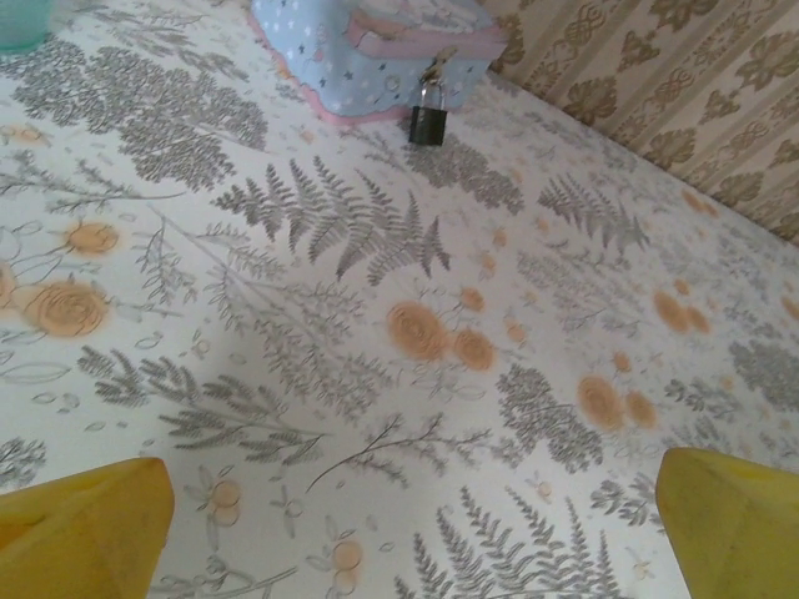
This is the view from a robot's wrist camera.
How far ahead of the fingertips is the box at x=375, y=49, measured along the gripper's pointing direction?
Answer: 11.2 in
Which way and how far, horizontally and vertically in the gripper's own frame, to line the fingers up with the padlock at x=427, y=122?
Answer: 0.6 in right and 1.2 in up
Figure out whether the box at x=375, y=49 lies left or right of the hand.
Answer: Left
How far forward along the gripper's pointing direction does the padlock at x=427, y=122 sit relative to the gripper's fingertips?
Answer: 13.4 in
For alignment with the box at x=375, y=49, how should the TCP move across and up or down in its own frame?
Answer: 0.8 in left and 3.2 in up
